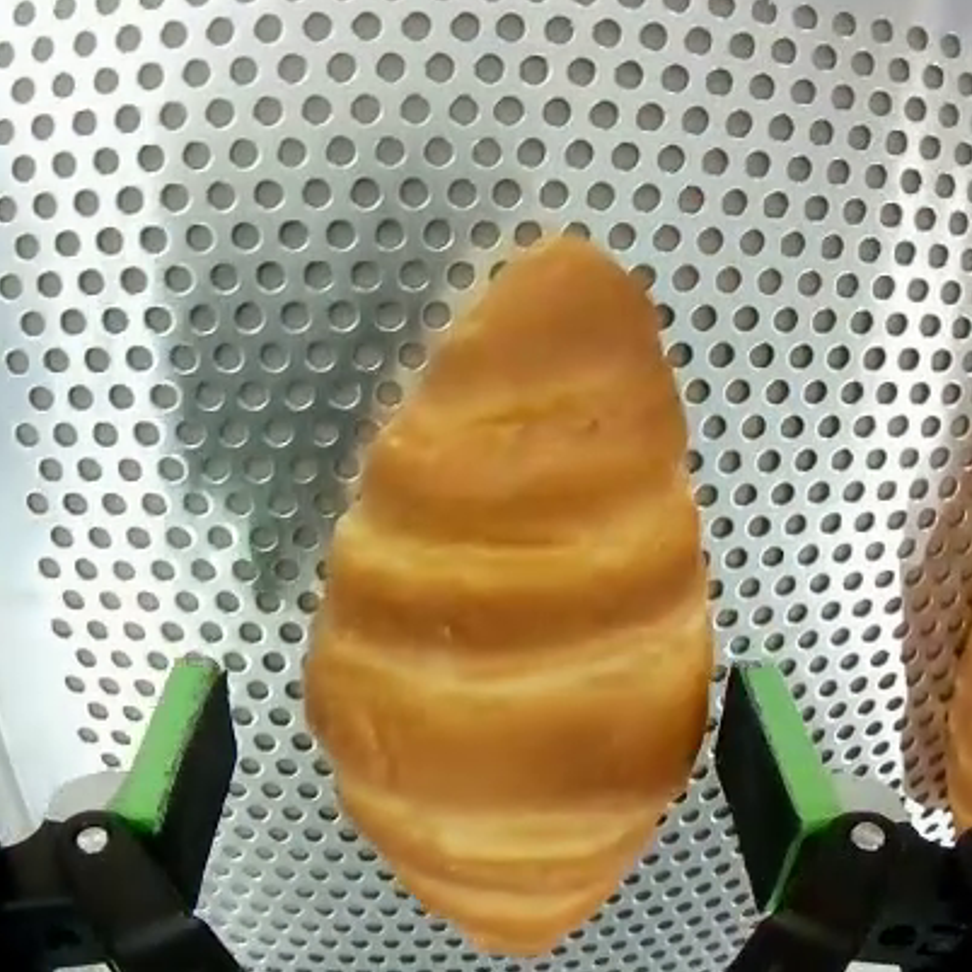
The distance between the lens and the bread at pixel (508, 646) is 12 centimetres.
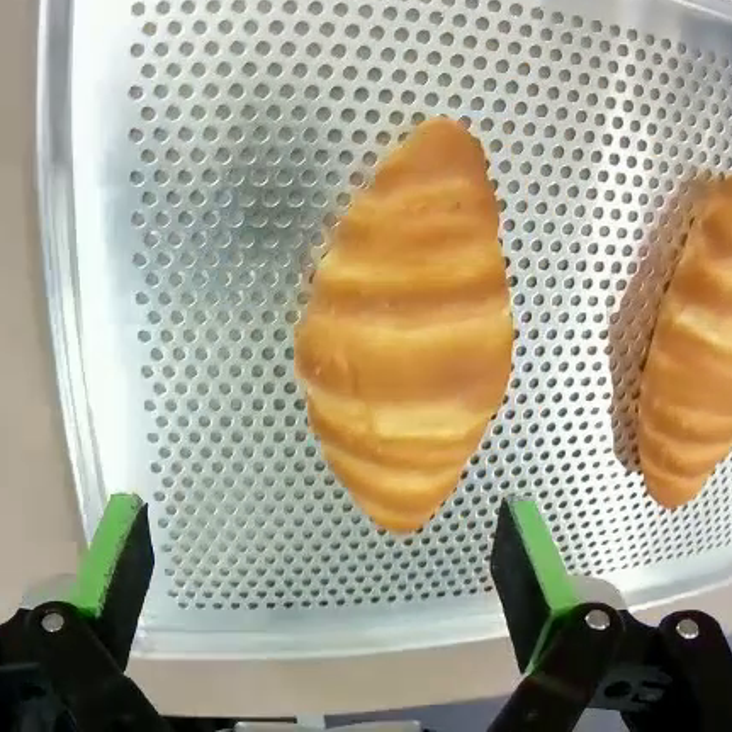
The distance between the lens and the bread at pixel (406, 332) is 17 centimetres.
